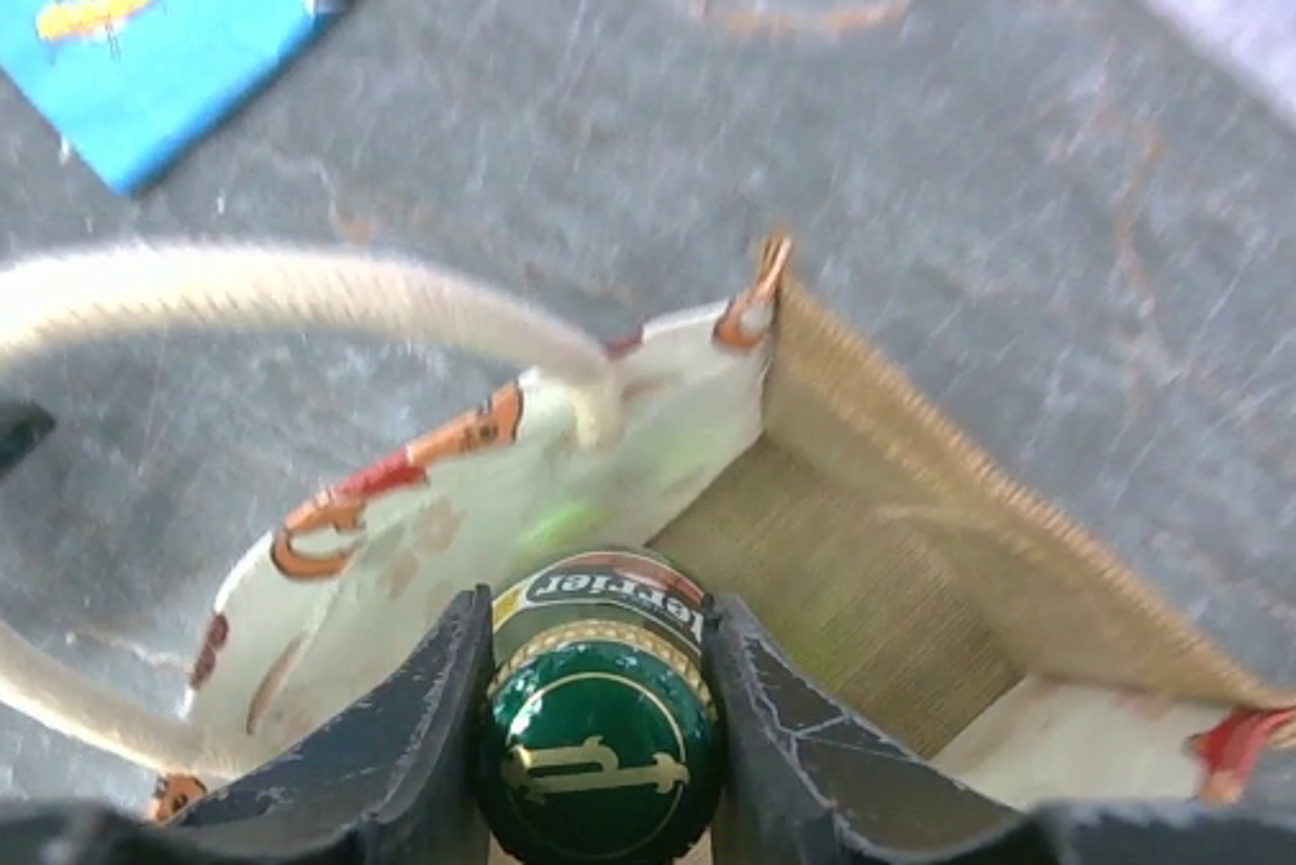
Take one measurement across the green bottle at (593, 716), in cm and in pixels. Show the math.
True size ≈ 2.3 cm
Opposite edges: (486, 716), (717, 716)
Size in the image = 717 − 486 = 231 px
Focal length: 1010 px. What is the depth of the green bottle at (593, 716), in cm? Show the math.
Depth = focal length × true size ÷ size in the image = 1010 × 2.3 ÷ 231 = 10.1 cm
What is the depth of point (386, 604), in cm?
25.4
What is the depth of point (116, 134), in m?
0.374
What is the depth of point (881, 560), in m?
0.332
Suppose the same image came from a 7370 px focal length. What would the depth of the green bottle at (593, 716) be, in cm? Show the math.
Depth = focal length × true size ÷ size in the image = 7370 × 2.3 ÷ 231 = 73.4 cm
